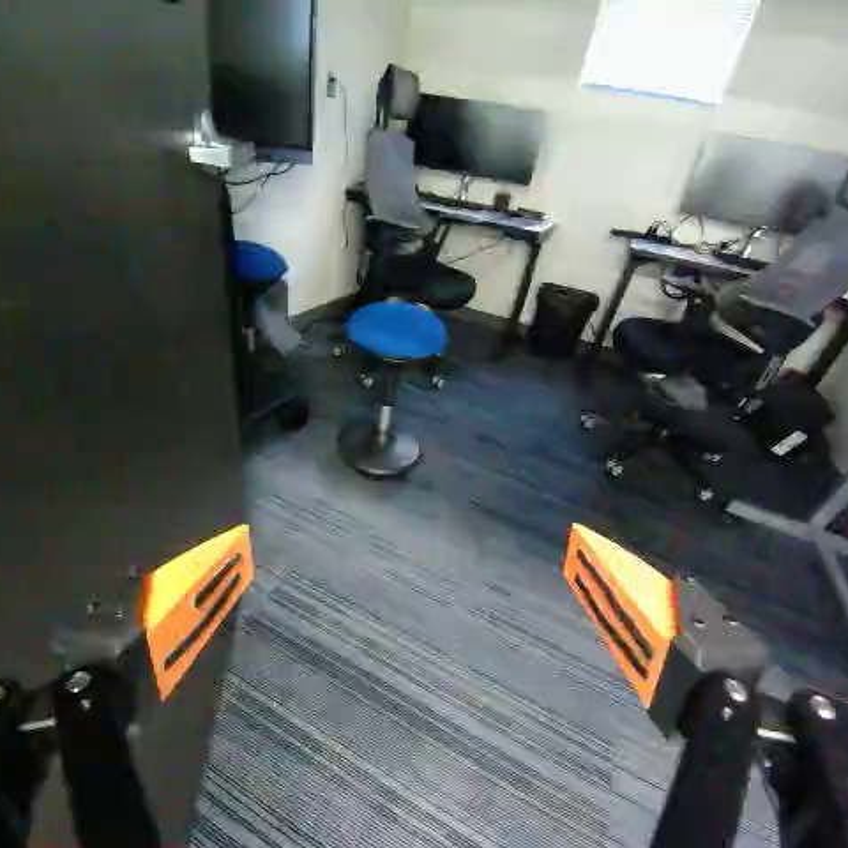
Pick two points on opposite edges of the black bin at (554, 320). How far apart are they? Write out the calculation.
True span: about 31.3 cm
Edge pixels: (535, 316), (583, 328)
Span in the image = sqrt((583 - 535)^2 + (328 - 316)^2) = 49 px
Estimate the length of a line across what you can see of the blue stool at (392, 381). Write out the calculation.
True span: about 59.6 cm
Edge pixels: (385, 477), (399, 302)
Span in the image = sqrt((399 - 385)^2 + (477 - 302)^2) = 176 px
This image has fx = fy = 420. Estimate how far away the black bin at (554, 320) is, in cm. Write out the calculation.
Depth = focal length * true span / span in the image = 420 * 31.3 / 49 = 268.3 cm
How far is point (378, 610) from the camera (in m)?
1.135
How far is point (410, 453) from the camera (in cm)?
159.0
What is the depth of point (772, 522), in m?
1.580
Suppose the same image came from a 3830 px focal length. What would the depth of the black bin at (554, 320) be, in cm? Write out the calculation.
Depth = focal length * true span / span in the image = 3830 * 31.3 / 49 = 2446.5 cm
